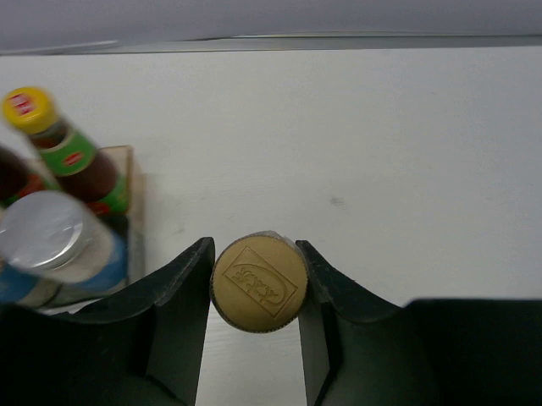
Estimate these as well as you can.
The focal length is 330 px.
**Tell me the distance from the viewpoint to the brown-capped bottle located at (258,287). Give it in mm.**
100 millimeters

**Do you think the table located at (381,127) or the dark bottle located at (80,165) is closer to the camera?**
the dark bottle

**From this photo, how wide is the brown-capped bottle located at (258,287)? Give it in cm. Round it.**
3 centimeters

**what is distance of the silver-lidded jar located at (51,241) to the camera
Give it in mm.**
225 millimeters

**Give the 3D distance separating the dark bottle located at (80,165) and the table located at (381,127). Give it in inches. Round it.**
15 inches

